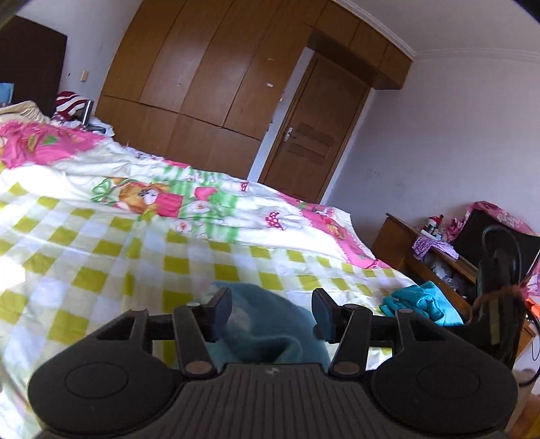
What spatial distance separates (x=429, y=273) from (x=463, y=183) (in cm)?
95.1

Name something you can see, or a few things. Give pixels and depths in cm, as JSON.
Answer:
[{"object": "tall wooden wardrobe", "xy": [209, 84], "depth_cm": 189.5}, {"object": "wooden door", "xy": [314, 135], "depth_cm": 290.5}]

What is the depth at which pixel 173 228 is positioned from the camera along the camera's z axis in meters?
0.596

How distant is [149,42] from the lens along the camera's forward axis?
5.056ft

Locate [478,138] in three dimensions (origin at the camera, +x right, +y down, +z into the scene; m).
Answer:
(1.715, -0.800, 1.445)

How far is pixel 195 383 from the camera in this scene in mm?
54

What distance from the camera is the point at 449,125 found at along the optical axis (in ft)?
5.699

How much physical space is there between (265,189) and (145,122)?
56.54 inches

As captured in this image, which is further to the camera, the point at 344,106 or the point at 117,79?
the point at 344,106

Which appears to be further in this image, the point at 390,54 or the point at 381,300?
the point at 390,54

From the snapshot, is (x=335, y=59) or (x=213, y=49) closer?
(x=213, y=49)

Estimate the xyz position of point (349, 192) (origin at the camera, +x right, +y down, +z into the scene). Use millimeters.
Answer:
(952, -522, 2959)

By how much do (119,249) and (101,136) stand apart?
0.927 meters

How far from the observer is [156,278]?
0.421 meters

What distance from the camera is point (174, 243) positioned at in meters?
0.549

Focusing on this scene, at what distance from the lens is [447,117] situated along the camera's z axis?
174.9cm

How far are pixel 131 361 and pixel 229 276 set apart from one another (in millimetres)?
481

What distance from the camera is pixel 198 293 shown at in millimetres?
441
